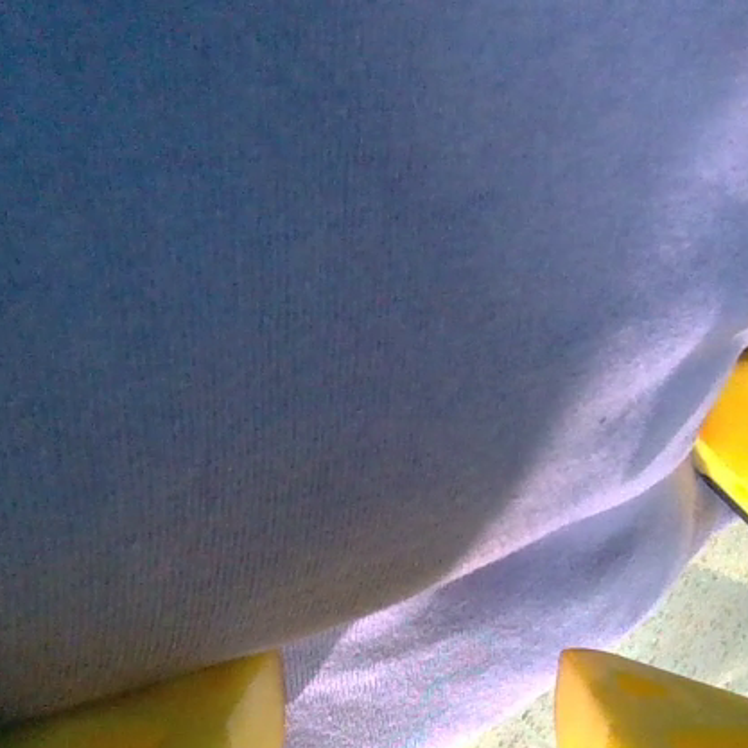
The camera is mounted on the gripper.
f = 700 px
Question: To reach the lavender cloth at pixel (259, 323), how far do I go left or right, up or down, forward or back? No need to be exact.
Answer: left 16 mm / up 50 mm / back 0 mm

